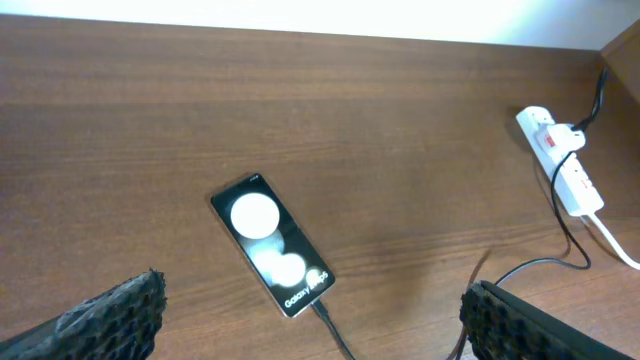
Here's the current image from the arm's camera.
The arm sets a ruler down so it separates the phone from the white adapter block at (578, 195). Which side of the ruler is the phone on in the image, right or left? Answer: Left
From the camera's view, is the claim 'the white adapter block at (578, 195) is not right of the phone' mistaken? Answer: Yes
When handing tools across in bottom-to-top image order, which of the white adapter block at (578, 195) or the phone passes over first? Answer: The phone
